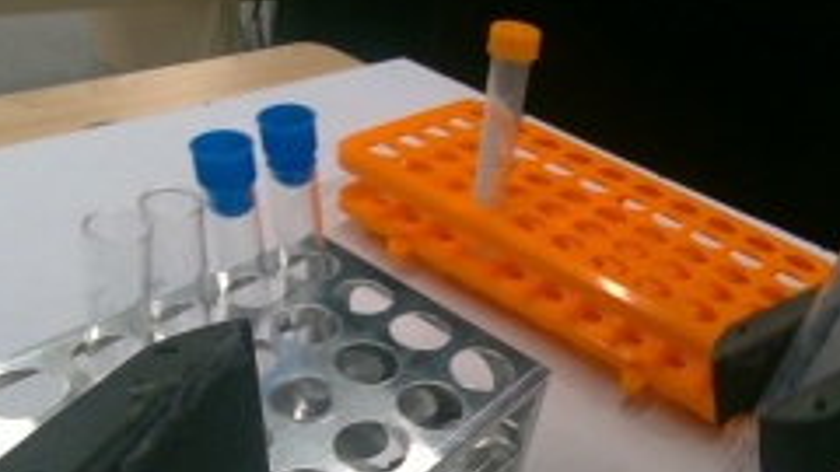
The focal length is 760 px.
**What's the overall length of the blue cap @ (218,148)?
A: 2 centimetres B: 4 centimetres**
A

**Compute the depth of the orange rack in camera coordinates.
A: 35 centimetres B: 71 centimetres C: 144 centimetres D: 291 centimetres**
A

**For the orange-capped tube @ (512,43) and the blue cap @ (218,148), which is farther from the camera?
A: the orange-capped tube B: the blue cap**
A

